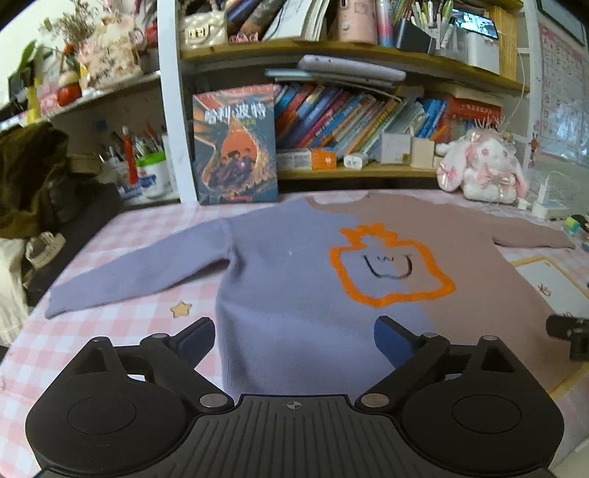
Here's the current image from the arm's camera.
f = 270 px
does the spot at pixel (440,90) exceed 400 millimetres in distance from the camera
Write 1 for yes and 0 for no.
1
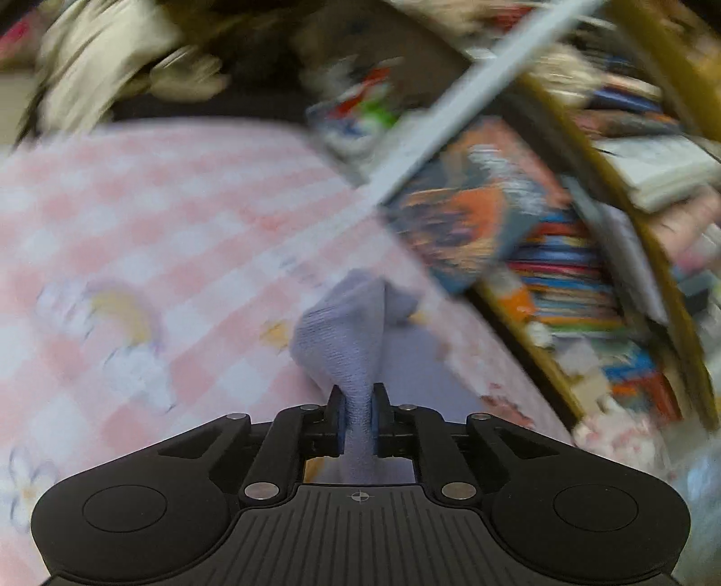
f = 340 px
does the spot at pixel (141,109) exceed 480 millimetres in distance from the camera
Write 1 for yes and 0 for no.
0
